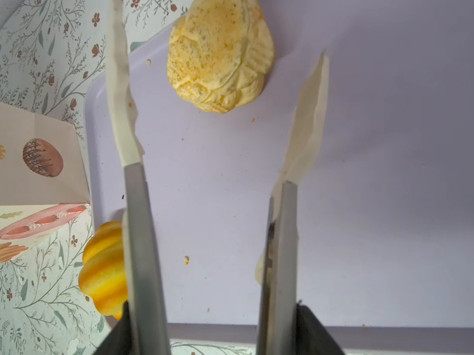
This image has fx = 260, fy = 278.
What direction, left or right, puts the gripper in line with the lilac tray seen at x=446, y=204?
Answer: right
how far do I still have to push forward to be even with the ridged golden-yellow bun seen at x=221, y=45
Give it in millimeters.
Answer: 128 millimeters
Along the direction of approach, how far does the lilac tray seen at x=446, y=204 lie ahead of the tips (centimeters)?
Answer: 6.3 centimeters
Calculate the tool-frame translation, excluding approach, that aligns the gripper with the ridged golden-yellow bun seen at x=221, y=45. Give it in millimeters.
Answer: right: 3 millimeters and up: 80 millimeters
